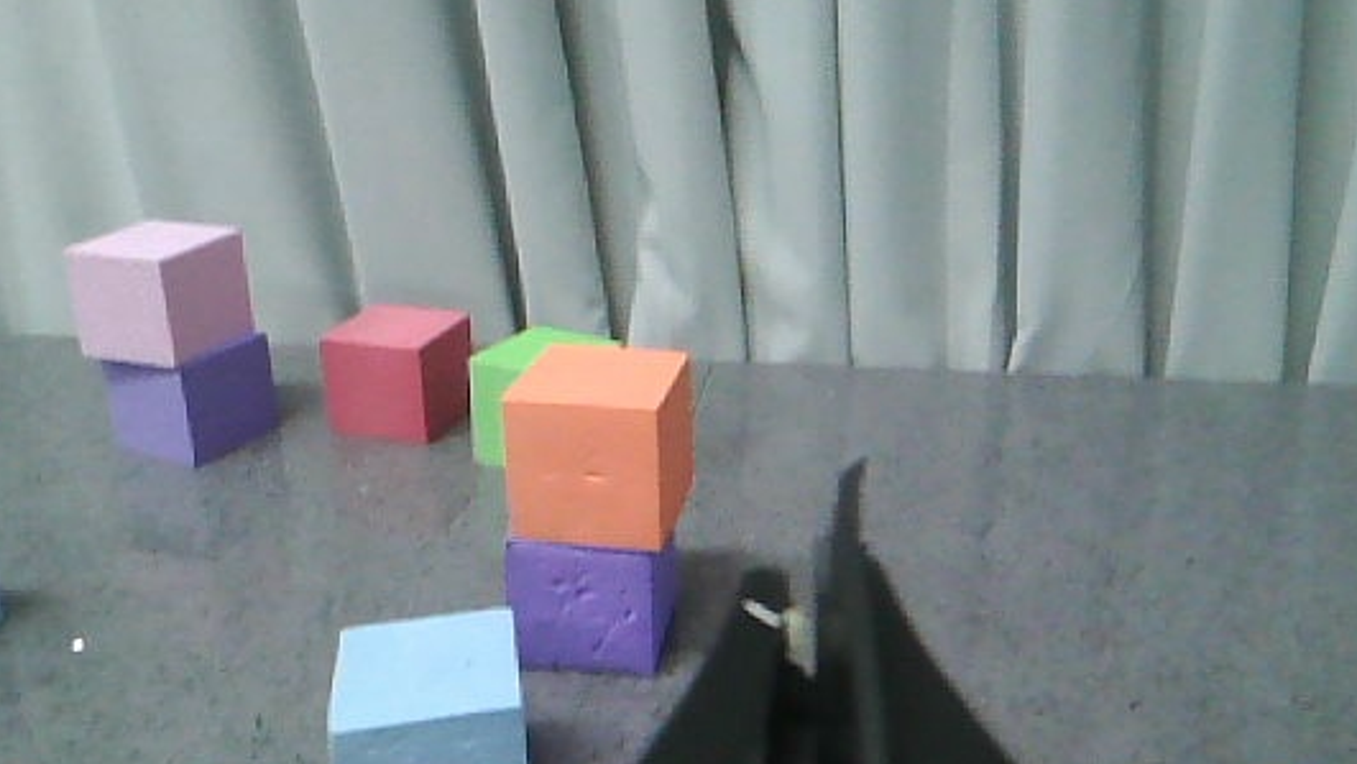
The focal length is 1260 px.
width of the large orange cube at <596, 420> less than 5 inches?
yes

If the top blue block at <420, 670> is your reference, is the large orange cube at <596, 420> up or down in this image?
up

